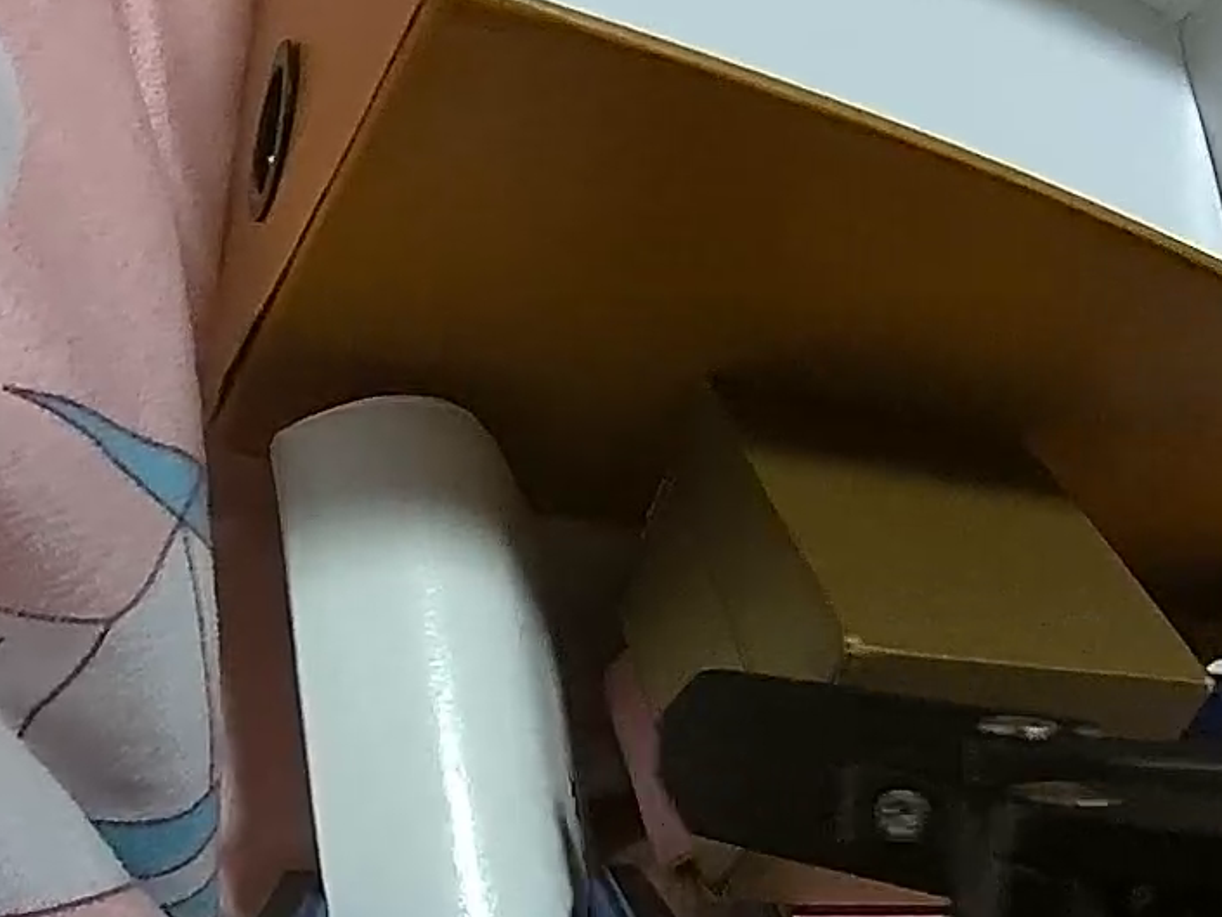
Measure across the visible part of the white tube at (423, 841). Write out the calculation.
Actual size ≈ 3.0 cm
Edge pixels: (317, 859), (577, 816)
Apparent size = √((577 − 317)² + (859 − 816)²) = 264 px
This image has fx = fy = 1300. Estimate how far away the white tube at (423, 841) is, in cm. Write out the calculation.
Depth = focal length × actual size ÷ apparent size = 1300 × 3.0 ÷ 264 = 14.8 cm
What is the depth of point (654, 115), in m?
0.126
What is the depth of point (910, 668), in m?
0.144
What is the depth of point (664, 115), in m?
0.125
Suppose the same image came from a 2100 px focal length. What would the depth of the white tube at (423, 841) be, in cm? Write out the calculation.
Depth = focal length × actual size ÷ apparent size = 2100 × 3.0 ÷ 264 = 23.9 cm
